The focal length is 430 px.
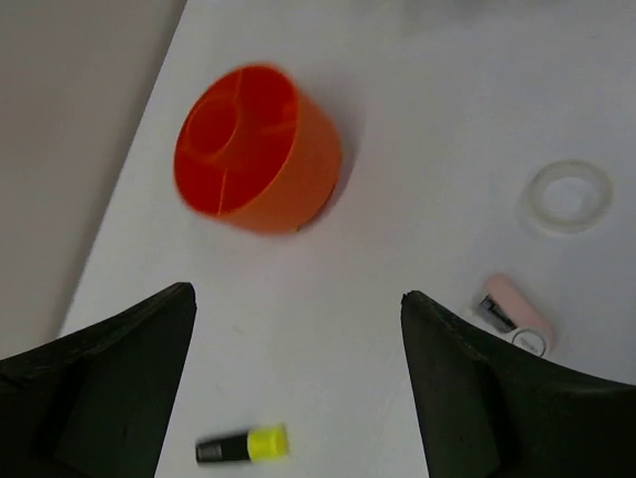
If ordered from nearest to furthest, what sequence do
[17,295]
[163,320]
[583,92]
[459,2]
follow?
[163,320] < [583,92] < [459,2] < [17,295]

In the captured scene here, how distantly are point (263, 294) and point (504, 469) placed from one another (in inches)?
15.03

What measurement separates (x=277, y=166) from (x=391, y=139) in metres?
0.113

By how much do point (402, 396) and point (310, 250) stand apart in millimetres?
161

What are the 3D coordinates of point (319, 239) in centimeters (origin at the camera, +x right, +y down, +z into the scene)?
(0.1, 0.0, 42.5)

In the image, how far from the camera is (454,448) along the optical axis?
0.303 feet

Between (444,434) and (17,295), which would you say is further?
(17,295)

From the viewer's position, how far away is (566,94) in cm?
34.5

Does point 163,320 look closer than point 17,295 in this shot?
Yes

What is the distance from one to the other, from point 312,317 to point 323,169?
137 millimetres

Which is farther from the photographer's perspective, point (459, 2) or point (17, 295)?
point (17, 295)

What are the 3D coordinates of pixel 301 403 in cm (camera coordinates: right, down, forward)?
(-1.5, 14.9, 38.8)

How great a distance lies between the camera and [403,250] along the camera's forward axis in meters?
0.378

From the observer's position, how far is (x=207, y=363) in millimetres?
453

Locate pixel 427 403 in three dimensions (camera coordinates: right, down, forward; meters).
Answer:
(0.029, 0.044, 0.116)

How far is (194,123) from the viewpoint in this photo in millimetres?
380

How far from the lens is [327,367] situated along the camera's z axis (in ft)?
1.261

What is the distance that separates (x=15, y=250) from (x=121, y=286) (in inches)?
5.87

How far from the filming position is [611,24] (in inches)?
13.48

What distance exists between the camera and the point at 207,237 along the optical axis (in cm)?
50.2

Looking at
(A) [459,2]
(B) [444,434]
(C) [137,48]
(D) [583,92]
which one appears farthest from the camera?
(C) [137,48]

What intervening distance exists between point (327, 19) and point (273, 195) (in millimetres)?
261

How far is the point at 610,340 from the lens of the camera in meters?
0.288
